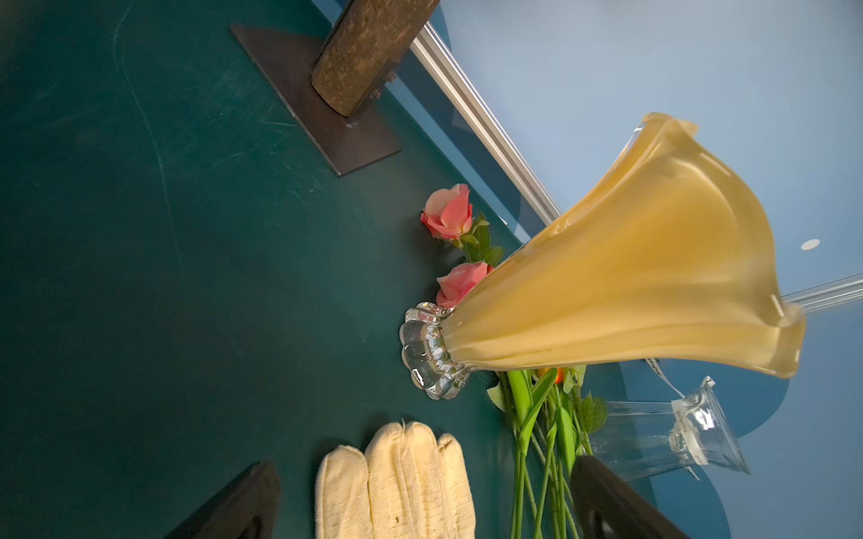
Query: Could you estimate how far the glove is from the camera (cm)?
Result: 20.0 centimetres
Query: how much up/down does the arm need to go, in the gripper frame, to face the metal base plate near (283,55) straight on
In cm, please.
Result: Up 14.2 centimetres
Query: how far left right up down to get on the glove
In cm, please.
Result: Left 2.1 centimetres; down 11.5 centimetres
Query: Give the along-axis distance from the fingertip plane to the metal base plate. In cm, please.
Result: 28.0 centimetres
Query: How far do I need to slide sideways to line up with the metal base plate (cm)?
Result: Left 13.3 centimetres
